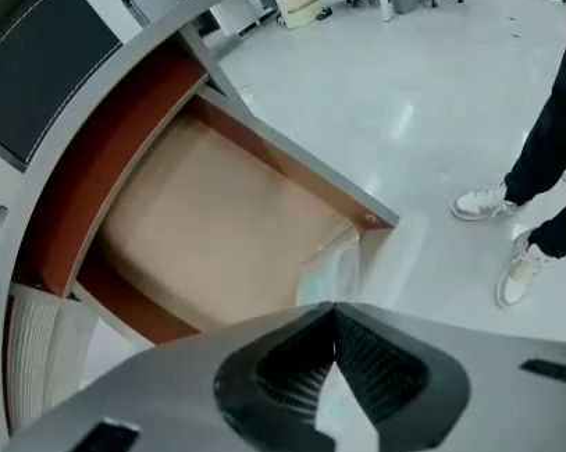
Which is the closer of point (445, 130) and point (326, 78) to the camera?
point (445, 130)

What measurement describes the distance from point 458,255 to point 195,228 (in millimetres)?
669

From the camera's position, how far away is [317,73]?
3.738ft

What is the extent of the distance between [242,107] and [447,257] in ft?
2.15

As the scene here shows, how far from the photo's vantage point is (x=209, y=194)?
0.655 feet

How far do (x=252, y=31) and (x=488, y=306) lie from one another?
3.76m

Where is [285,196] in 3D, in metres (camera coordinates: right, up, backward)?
(0.002, 0.029, -0.210)

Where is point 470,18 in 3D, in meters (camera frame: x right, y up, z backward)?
(1.346, 1.570, -0.701)

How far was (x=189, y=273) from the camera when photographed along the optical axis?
0.20 meters

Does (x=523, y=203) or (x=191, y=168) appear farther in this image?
(x=523, y=203)

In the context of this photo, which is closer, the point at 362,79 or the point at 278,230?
the point at 278,230

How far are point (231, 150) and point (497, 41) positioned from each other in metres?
1.76

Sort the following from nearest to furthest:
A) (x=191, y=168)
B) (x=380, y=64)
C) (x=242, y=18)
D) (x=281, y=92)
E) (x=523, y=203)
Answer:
(x=191, y=168) → (x=523, y=203) → (x=380, y=64) → (x=281, y=92) → (x=242, y=18)

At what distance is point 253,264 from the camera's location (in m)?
0.21

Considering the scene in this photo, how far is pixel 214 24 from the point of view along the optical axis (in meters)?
2.14

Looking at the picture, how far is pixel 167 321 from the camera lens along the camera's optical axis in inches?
6.98

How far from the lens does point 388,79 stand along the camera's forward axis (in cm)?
84.5

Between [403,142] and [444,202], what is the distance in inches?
11.84

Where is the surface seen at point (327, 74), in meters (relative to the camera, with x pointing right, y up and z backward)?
(0.243, 0.950, -1.088)

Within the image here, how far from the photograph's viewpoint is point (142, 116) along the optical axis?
0.424ft

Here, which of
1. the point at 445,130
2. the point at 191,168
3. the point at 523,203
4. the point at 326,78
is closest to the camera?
the point at 191,168

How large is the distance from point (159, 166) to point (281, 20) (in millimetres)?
3011

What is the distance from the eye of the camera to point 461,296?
0.46 meters
